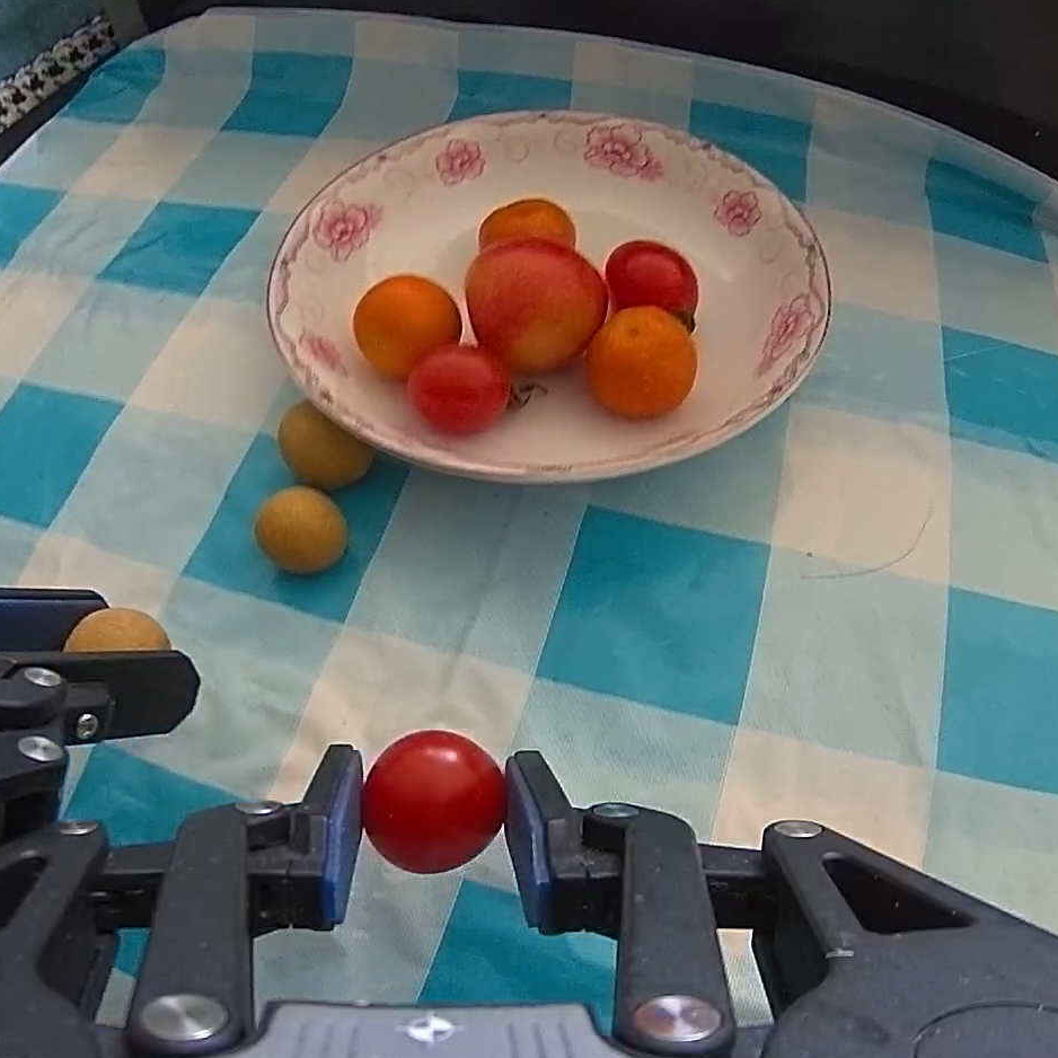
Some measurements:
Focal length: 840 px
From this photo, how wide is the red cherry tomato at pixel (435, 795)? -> 2.5 cm
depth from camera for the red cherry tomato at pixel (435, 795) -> 13.3 cm
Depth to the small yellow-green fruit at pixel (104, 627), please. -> 17.3 cm
